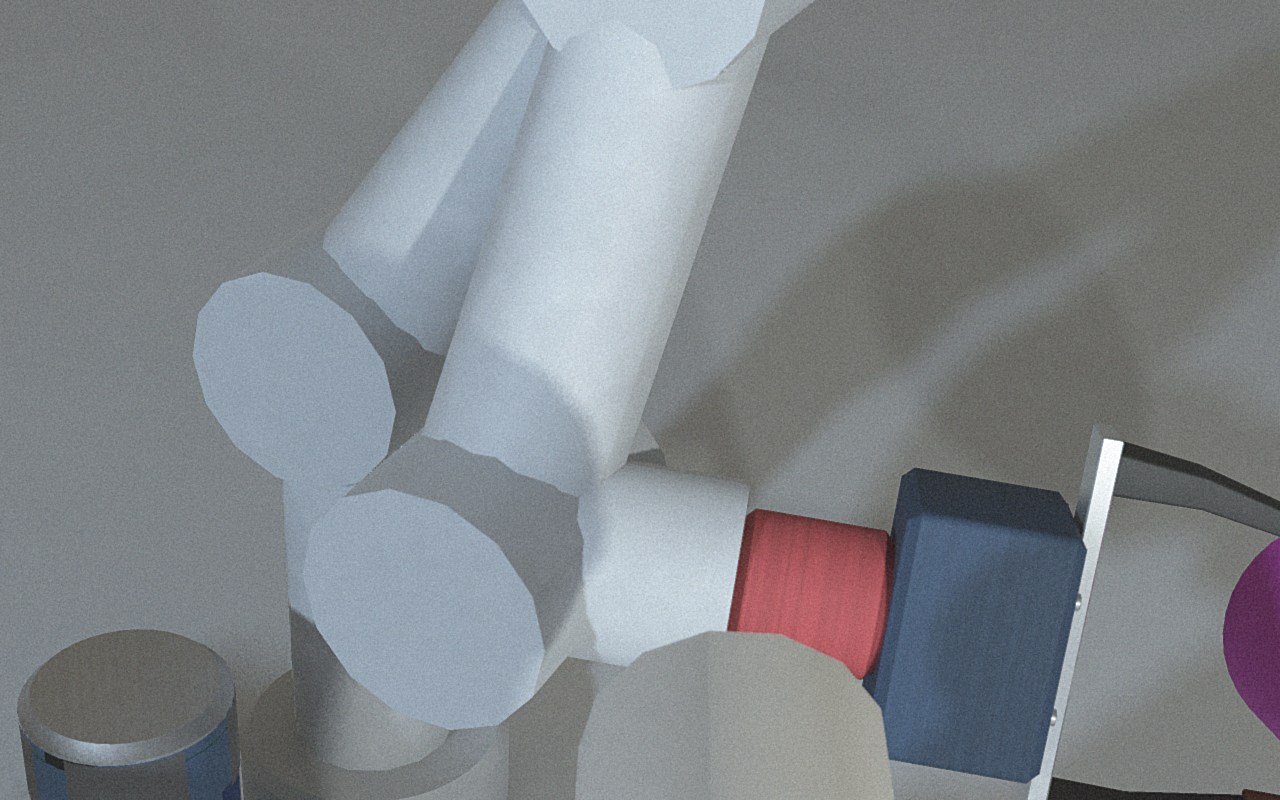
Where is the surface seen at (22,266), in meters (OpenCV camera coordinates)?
(-0.347, -0.075, 1.159)

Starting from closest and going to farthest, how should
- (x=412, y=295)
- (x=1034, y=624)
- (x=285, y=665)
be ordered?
(x=1034, y=624), (x=412, y=295), (x=285, y=665)

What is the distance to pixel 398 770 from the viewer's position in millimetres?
742

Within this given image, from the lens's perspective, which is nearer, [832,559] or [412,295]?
[832,559]

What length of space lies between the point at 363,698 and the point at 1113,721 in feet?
1.024

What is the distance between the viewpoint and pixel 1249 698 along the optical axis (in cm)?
62.0

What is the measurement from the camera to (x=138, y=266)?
45.83 inches

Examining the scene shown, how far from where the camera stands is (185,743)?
2.039 feet

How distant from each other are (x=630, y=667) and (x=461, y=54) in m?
0.265

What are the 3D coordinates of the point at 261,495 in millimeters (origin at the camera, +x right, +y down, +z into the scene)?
(-177, 45, 962)

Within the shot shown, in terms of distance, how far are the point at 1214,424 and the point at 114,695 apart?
0.624 meters

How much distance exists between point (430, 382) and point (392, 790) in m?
0.165

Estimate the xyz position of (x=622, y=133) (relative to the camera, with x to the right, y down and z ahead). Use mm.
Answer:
(-5, -71, 547)

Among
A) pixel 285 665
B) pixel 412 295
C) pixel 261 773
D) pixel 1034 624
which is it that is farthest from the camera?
pixel 285 665

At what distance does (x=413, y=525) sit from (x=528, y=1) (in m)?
0.144

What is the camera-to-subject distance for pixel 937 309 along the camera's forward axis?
115.5cm

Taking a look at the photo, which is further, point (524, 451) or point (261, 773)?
point (261, 773)

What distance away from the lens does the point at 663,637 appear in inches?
22.36

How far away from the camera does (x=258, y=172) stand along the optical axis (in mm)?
1284

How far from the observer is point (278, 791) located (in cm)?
73.4

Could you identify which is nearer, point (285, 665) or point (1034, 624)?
point (1034, 624)

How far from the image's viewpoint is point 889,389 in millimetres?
1073

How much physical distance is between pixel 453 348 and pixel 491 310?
0.020 m
